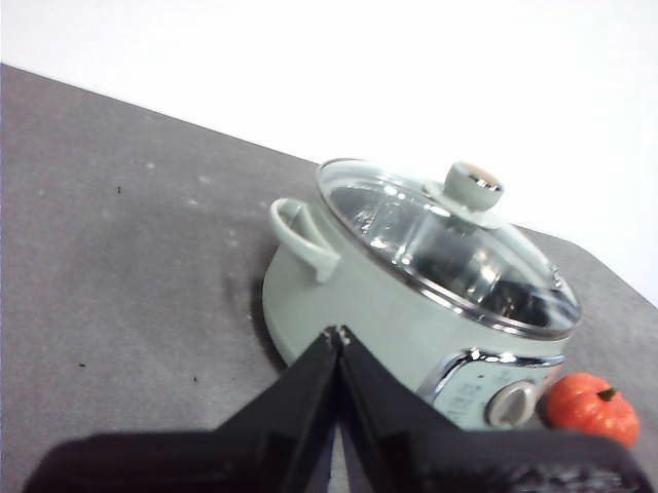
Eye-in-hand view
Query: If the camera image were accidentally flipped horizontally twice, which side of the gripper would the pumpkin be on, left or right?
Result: right
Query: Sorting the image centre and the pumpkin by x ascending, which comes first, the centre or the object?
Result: the centre
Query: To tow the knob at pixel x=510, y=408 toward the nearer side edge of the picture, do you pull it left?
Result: no
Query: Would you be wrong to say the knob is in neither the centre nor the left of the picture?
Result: no
